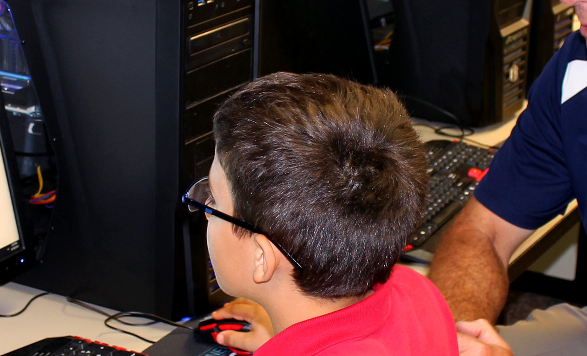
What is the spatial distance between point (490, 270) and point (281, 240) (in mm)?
740

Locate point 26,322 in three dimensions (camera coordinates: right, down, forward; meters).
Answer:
(-0.36, 0.20, 1.43)

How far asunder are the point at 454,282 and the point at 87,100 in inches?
24.3

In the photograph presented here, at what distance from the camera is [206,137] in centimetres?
136

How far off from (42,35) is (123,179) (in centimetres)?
22

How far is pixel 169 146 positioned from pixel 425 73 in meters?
0.94

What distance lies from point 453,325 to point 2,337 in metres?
0.61

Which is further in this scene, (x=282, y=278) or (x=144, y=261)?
(x=144, y=261)

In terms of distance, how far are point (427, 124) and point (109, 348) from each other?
1067 millimetres

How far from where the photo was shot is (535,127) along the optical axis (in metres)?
1.73

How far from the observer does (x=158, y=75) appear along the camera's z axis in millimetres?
1313

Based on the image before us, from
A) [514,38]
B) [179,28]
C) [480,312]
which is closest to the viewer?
[179,28]

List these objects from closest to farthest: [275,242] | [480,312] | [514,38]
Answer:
[275,242], [480,312], [514,38]

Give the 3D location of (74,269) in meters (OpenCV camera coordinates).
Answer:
(-0.31, 0.13, 1.47)

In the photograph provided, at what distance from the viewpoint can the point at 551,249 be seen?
2.60m

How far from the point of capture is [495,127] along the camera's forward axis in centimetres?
216

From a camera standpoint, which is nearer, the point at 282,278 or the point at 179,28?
the point at 282,278

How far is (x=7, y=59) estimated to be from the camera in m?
1.48

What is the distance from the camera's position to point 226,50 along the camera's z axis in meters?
1.37

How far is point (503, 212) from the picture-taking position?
175 cm

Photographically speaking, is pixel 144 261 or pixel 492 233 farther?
pixel 492 233

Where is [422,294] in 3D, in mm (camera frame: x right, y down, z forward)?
(139, 124, 1129)

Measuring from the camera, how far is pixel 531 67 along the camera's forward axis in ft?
7.33
